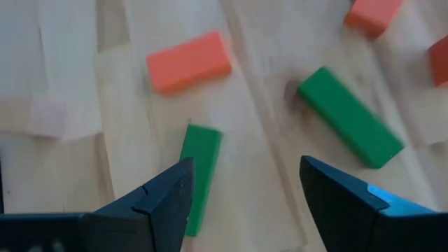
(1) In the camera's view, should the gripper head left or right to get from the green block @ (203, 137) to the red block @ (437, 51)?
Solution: Right.
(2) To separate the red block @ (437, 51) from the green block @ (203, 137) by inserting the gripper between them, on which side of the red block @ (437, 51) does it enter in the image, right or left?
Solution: Left.
